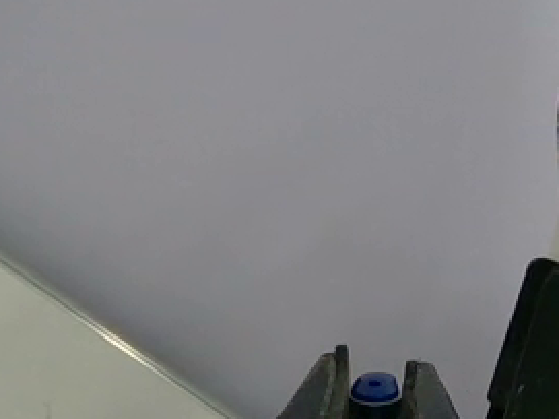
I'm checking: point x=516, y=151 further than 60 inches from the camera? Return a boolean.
false
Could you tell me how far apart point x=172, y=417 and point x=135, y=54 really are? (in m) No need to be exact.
0.33 metres
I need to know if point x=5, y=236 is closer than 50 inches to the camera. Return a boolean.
true
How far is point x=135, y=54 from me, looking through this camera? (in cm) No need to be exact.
77 centimetres
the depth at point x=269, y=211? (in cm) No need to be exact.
78 centimetres
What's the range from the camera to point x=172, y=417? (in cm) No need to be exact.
76 centimetres
